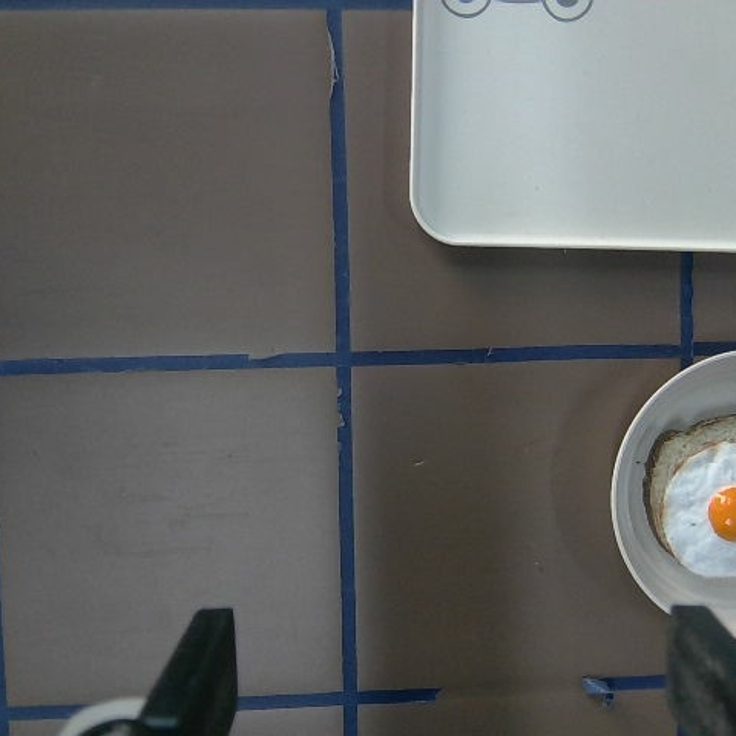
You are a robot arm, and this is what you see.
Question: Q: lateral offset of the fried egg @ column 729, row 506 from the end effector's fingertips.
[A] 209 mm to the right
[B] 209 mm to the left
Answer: [A] 209 mm to the right

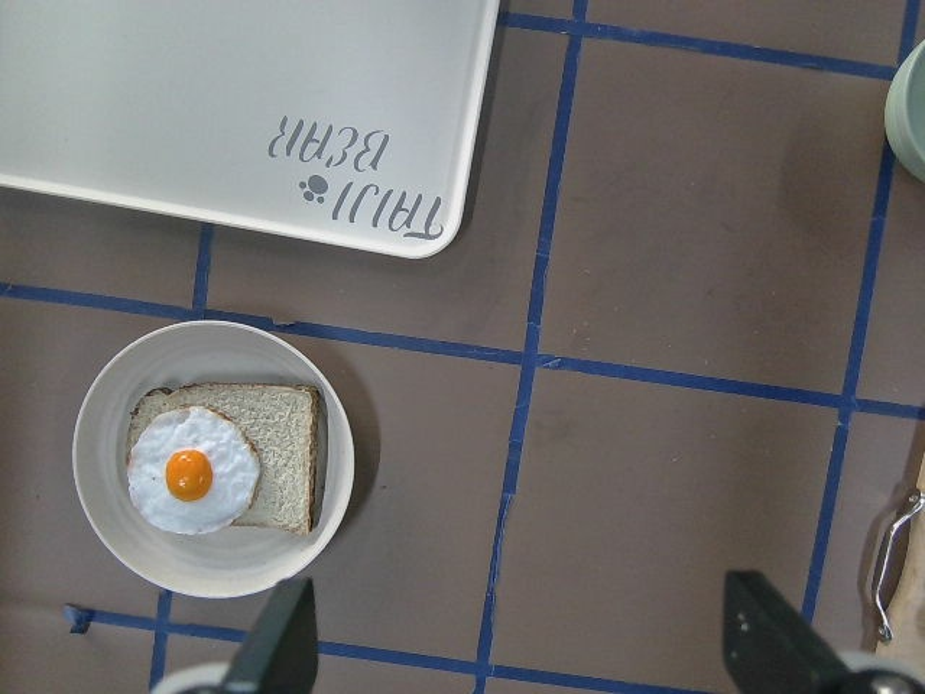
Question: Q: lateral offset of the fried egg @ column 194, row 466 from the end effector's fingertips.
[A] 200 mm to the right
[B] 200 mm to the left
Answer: [B] 200 mm to the left

